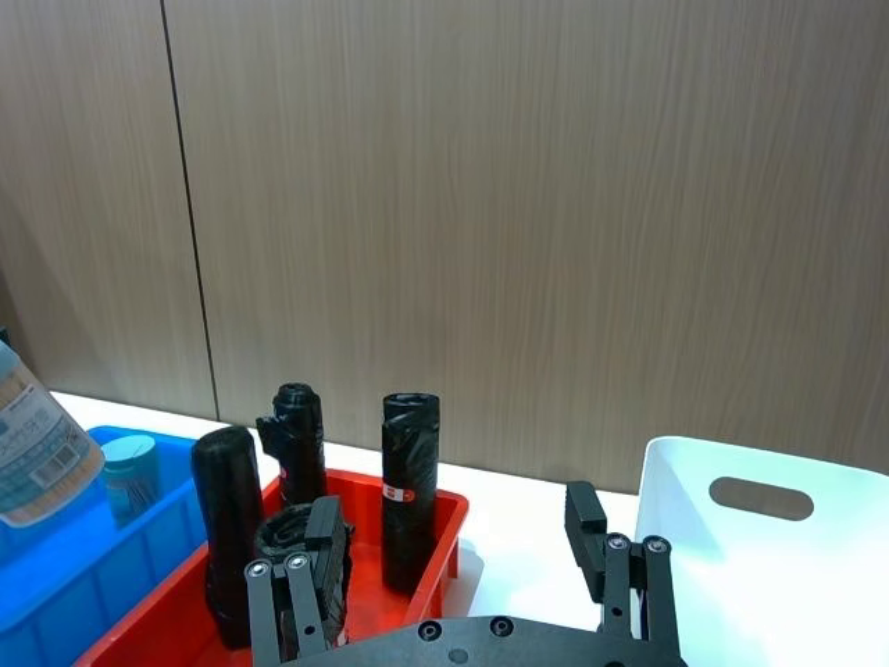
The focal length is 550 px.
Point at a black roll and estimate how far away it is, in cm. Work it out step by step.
Position in the image: (409, 413)
Opposite edges: (384, 493), (435, 493)
Apparent size = 435 - 384 = 51 px
Physical size ≈ 4.1 cm
Depth = focal length · physical size / apparent size = 550 · 4.1 / 51 = 44.2 cm
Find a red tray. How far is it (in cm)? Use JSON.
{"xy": [168, 631], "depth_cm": 36.4}
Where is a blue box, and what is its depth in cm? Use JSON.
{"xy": [75, 570], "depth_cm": 37.7}
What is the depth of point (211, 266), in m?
0.676
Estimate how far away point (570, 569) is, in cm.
48.6
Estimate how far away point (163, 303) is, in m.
0.715
